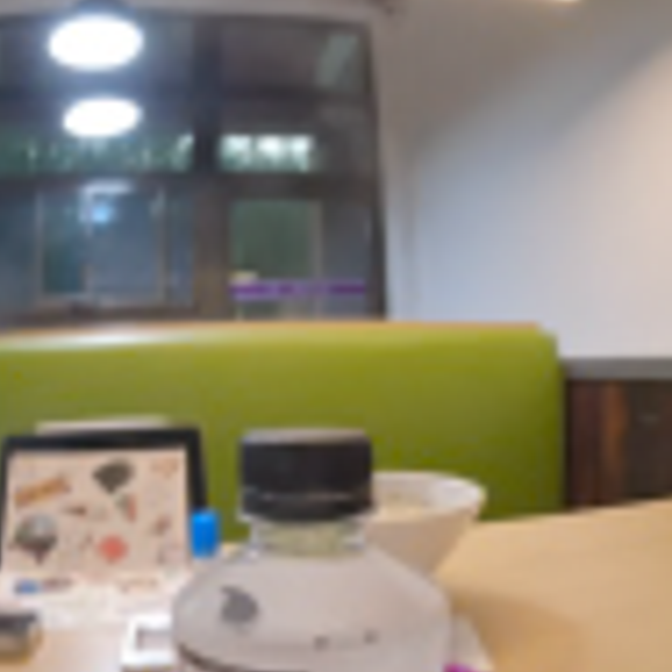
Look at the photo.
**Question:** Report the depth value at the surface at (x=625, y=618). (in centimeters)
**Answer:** Maybe 43.5 centimeters.

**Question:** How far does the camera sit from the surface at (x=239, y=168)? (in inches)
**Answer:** It's roughly 117.4 inches from the lens.

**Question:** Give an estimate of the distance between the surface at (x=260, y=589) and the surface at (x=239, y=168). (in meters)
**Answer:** Roughly 3.035 meters in a straight line.

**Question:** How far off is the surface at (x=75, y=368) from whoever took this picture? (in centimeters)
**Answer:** That's 120.5 centimeters.

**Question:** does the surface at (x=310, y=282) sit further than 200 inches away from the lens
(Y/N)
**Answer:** N

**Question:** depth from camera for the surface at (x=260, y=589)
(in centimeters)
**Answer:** Roughly 11.3 centimeters.

